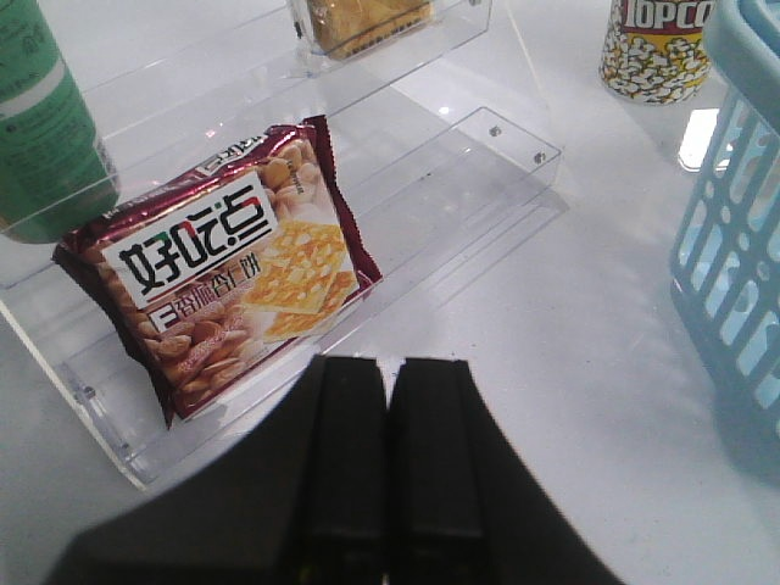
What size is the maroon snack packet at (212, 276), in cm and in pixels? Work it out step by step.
Actual size ≈ 13.8 cm
Opposite edges: (117, 331), (345, 202)
Size in pixels = √((345 - 117)² + (331 - 202)²) = 262 px
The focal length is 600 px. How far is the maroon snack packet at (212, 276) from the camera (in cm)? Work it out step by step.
Distance = focal length · actual size / size in pixels = 600 · 13.8 / 262 = 31.6 cm
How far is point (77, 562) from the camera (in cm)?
6.1
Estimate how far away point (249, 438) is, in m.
0.085
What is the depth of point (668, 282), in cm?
39.9
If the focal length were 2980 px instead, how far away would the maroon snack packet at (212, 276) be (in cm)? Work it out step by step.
Distance = focal length · actual size / size in pixels = 2980 · 13.8 / 262 = 157.0 cm
